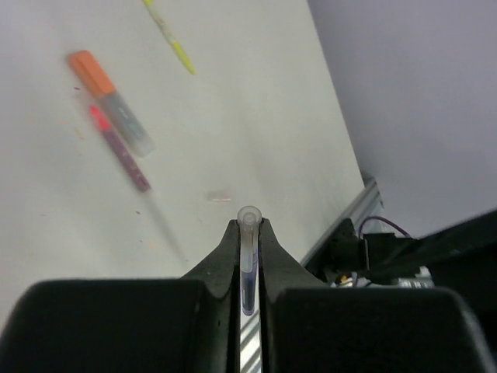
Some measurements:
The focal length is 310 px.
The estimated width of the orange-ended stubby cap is 1 inch.
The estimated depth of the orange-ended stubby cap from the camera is 11 inches.
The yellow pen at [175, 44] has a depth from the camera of 15 inches.
